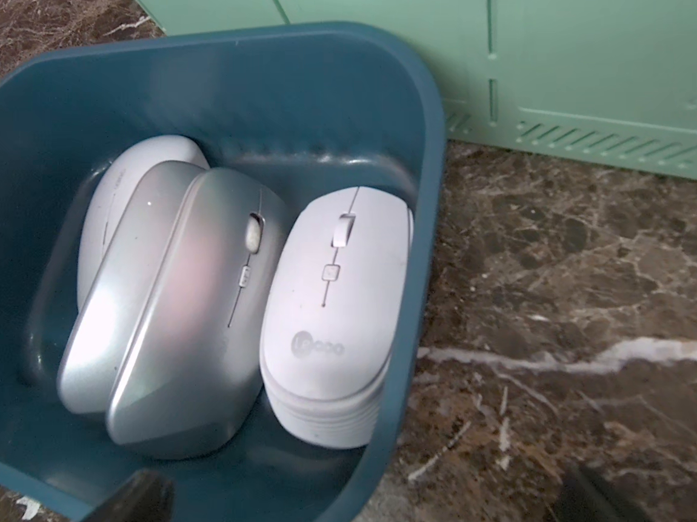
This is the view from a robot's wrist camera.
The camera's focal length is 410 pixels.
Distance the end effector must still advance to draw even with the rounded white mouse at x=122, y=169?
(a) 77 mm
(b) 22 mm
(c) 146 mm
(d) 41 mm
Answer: c
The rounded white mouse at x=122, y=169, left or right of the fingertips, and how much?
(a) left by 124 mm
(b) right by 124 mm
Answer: a
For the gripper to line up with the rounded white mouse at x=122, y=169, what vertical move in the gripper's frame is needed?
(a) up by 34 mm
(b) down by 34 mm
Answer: a
